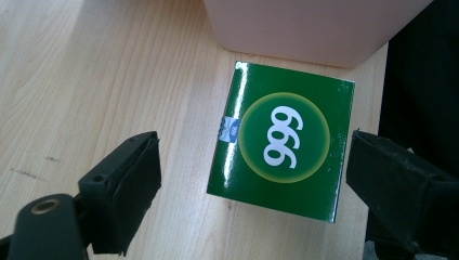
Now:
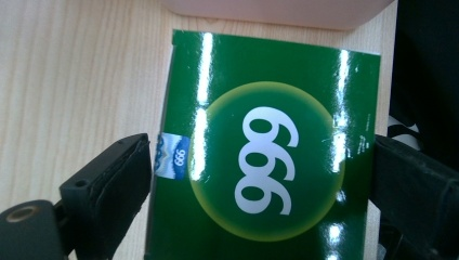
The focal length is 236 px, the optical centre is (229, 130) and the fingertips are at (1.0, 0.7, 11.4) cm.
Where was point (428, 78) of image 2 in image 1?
[413, 108]
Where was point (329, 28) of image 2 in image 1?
[334, 66]
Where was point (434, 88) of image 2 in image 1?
[418, 116]
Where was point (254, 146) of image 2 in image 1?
[276, 127]
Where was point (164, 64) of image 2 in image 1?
[215, 82]
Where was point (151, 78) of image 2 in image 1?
[205, 91]
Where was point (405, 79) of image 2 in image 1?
[396, 108]
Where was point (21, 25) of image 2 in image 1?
[123, 51]
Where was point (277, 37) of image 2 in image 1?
[297, 69]
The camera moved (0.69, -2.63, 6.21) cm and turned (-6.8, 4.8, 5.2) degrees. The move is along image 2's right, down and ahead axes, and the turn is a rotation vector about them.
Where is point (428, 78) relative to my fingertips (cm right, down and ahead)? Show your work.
In image 1: (413, 108)
Lens distortion: small
Without the rotation = (413, 108) rotated by (6.8, -4.8, -5.2) degrees = (383, 66)
Disparity in x = 383 - 428 = -45 px
Pixels from centre = 383 - 229 = 154 px
Depth = (focal length * move right - pixels from centre * move ahead) / disparity = (236 * 0.69 - 154 * 6.21) / (-45) = (162.84 - 956.34) / (-45) = -793.5 / (-45) = 17.6 cm
Right of the camera ≈ 15.0 cm
Down from the camera ≈ -3.9 cm
Offset = (right, down, depth) - fingertips = (15.0, -3.9, 17.6) - (1.0, 0.7, 11.4) = (14.0, -4.6, 6.2) cm
Between the fingers? no
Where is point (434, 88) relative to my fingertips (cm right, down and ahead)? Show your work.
In image 1: (418, 116)
Lens distortion: small
Without the rotation = (418, 116) rotated by (6.8, -4.8, -5.2) degrees = (387, 74)
Disparity in x = 387 - 434 = -47 px
Pixels from centre = 387 - 229 = 158 px
Depth = (focal length * move right - pixels from centre * move ahead) / disparity = (236 * 0.69 - 158 * 6.21) / (-47) = (162.84 - 981.18) / (-47) = -818.34 / (-47) = 17.4 cm
Right of the camera ≈ 15.3 cm
Down from the camera ≈ -3.1 cm
Offset = (right, down, depth) - fingertips = (15.3, -3.1, 17.4) - (1.0, 0.7, 11.4) = (14.3, -3.8, 6.0) cm
Between the fingers? no
